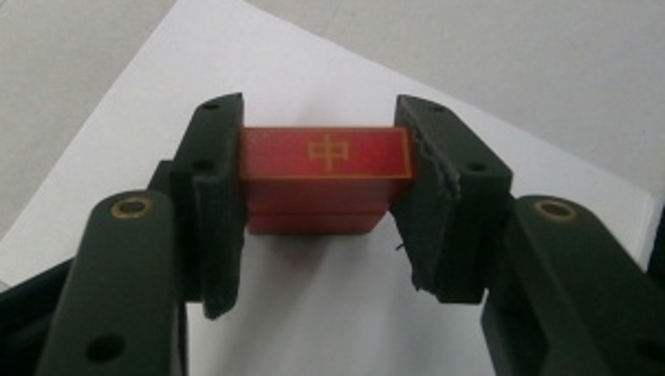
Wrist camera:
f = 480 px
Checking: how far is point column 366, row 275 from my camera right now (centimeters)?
12.6 centimeters
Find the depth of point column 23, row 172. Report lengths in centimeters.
12.3 centimeters
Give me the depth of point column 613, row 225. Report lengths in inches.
5.5 inches
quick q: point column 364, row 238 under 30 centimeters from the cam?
Yes
